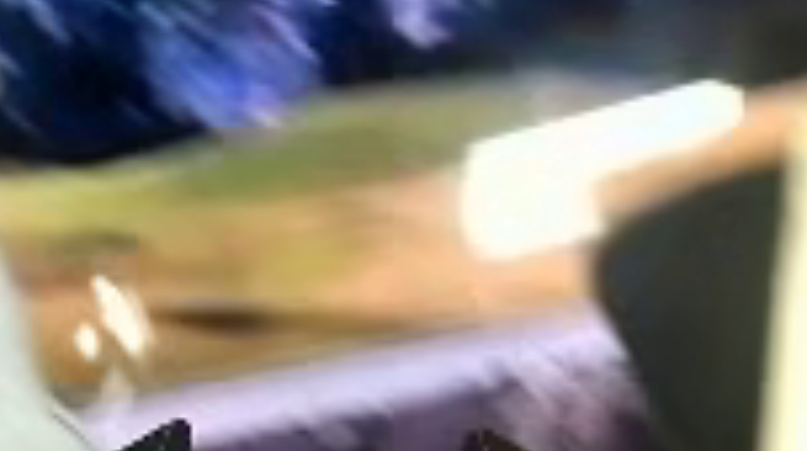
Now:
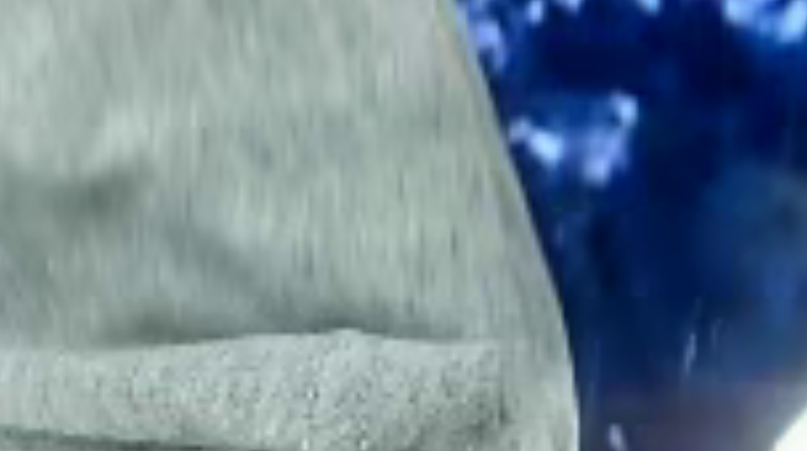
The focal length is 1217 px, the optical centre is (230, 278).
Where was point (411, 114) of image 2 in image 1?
out of view
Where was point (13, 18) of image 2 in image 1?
out of view
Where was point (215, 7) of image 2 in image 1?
out of view
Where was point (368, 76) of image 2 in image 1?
out of view
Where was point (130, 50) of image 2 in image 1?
out of view
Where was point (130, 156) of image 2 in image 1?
out of view
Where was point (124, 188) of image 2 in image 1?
out of view
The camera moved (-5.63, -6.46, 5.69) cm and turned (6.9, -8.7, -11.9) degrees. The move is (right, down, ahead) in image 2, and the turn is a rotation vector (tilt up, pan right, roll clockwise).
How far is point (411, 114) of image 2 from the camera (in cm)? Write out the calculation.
In image 1: out of view, so can't triangulate
Depth by eye ≈ 18.7 cm
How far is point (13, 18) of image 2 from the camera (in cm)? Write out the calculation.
In image 1: out of view, so can't triangulate
Depth by eye ≈ 20.2 cm
